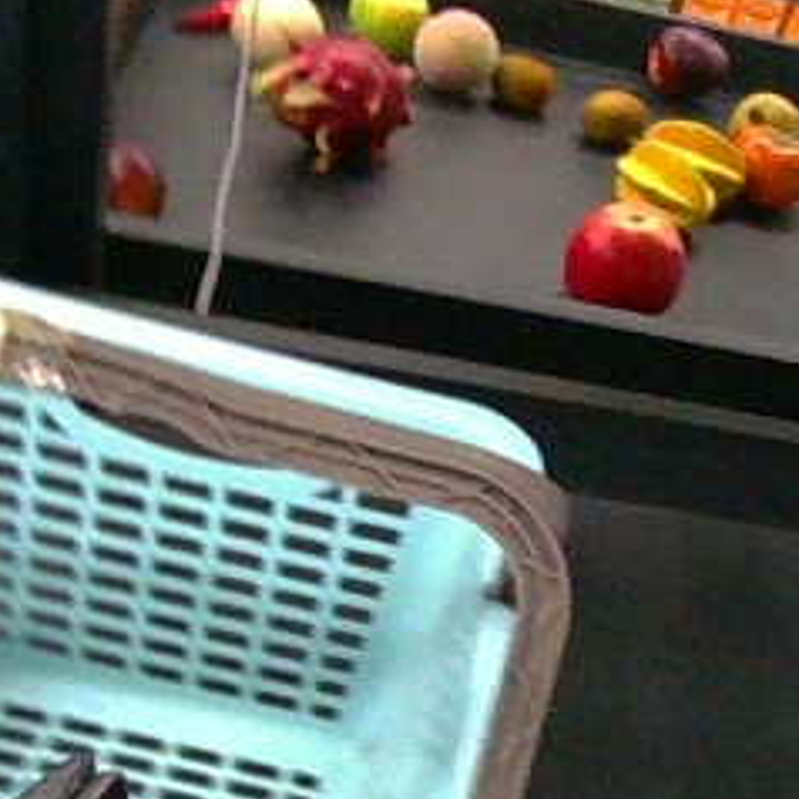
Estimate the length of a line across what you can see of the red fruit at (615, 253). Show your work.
Real size ≈ 8.9 cm
Endpoints: (570, 245), (682, 266)
Size in the image = sqrt((682 - 570)^2 + (266 - 245)^2) = 114 px
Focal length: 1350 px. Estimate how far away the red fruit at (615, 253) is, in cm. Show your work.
Depth = focal length * real size / size in the image = 1350 * 8.9 / 114 = 105.4 cm
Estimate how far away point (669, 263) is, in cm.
104.8
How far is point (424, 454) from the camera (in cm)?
32.6
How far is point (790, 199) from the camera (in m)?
1.311
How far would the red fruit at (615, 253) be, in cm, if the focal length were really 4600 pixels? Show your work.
Depth = focal length * real size / size in the image = 4600 * 8.9 / 114 = 359.1 cm
